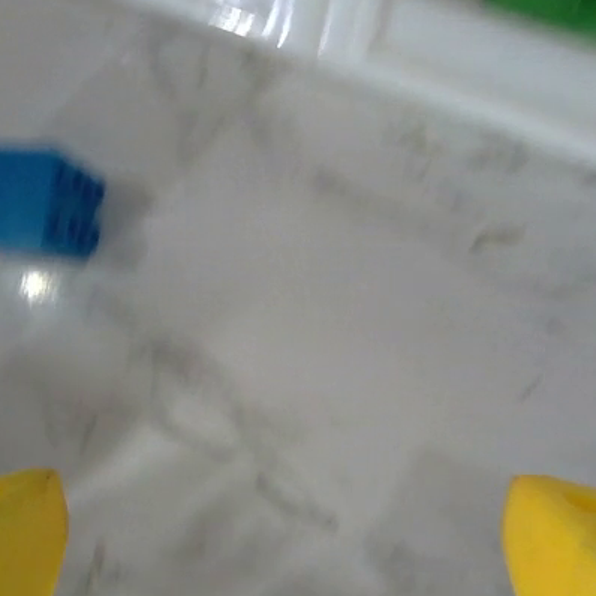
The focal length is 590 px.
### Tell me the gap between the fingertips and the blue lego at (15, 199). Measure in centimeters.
About 13.3cm

